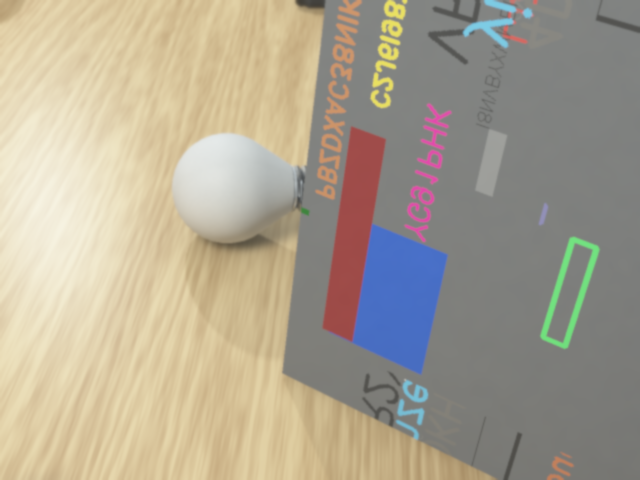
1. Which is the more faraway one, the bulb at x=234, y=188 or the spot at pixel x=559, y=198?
bulb at x=234, y=188
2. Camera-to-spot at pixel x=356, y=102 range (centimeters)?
19.7
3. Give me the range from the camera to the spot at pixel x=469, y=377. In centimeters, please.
21.4
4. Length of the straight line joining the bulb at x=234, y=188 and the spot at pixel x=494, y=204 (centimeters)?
9.7
